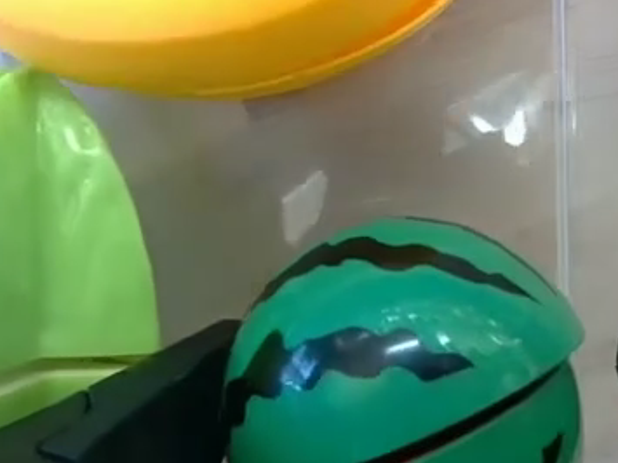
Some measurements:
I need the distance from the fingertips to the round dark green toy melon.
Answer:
0.037 metres.
